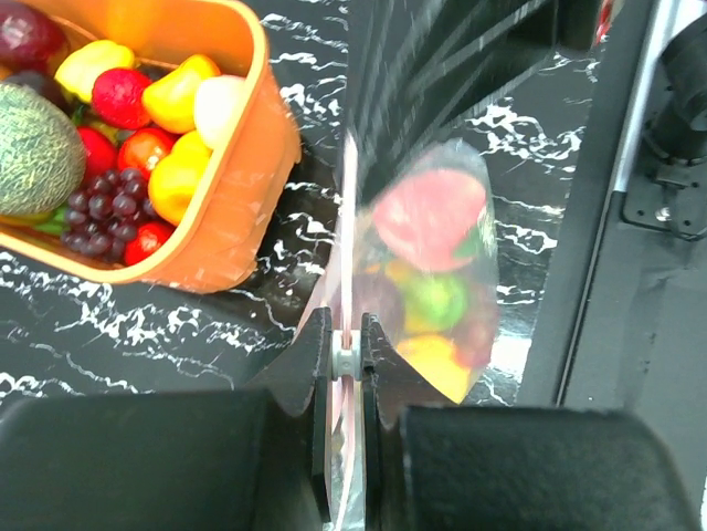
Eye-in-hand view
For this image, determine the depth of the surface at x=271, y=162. 0.431m
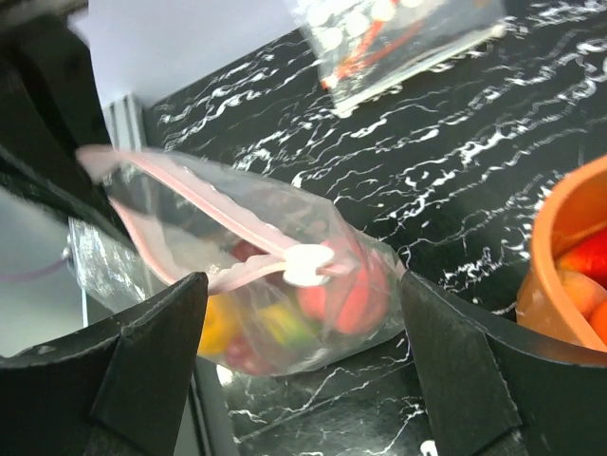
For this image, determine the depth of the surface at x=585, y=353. 0.069m
